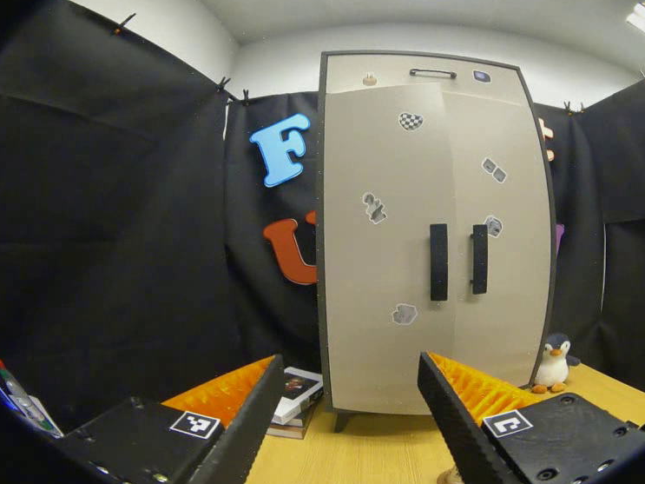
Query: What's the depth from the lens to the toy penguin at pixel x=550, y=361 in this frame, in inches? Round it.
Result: Approximately 21 in.
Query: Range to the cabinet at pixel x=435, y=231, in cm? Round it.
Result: That's 44 cm.
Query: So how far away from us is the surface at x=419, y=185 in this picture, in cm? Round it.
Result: That's 45 cm.
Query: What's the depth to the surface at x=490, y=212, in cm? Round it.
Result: Close to 45 cm.
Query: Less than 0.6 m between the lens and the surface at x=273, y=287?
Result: No.
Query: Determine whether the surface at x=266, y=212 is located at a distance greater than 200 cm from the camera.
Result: No.
